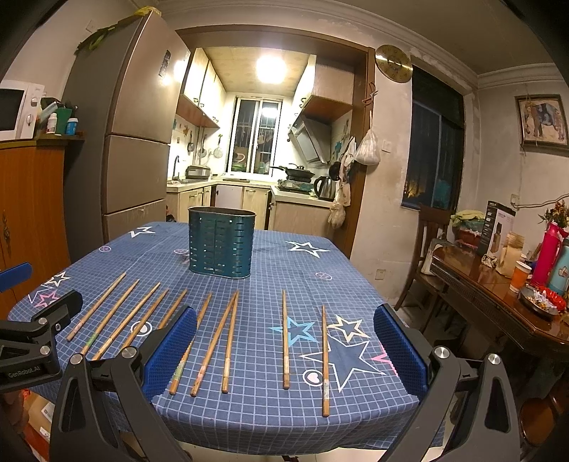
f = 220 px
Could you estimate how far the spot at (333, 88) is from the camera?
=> 1443 millimeters
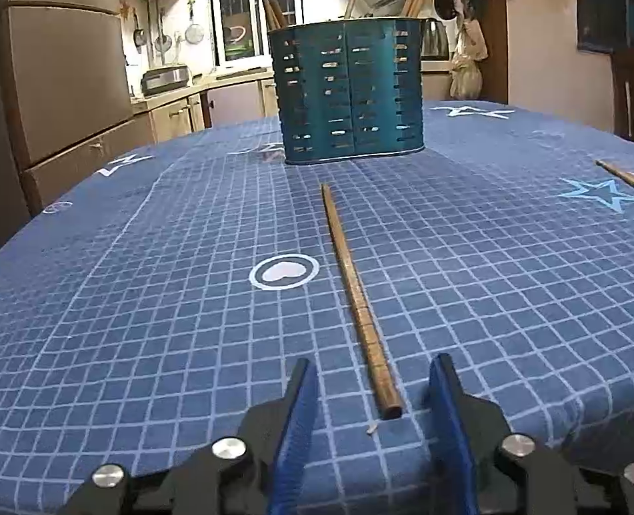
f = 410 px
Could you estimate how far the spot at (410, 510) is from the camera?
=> 99 millimeters
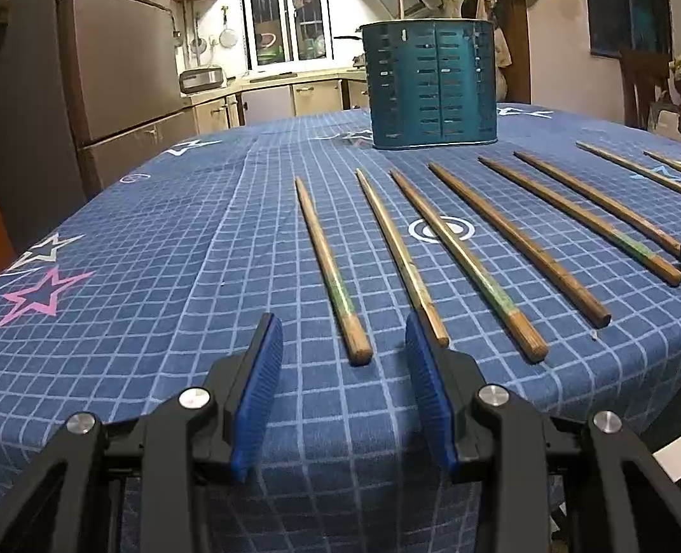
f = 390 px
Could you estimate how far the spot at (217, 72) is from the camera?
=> 2700 millimeters
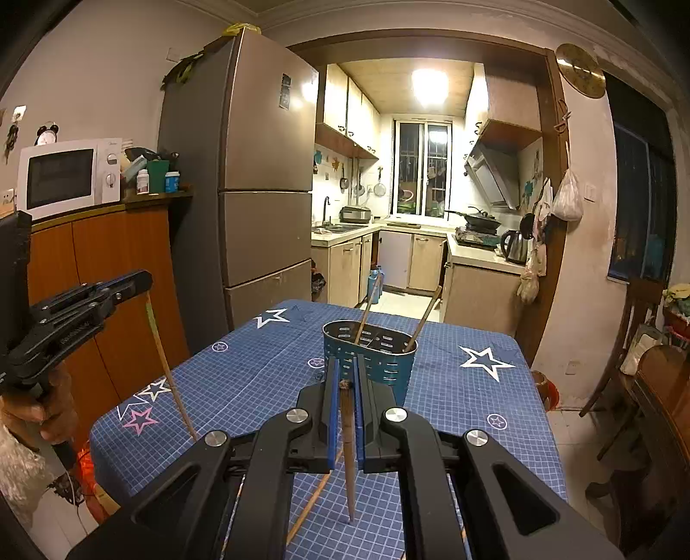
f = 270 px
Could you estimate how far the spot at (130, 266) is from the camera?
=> 708 millimeters
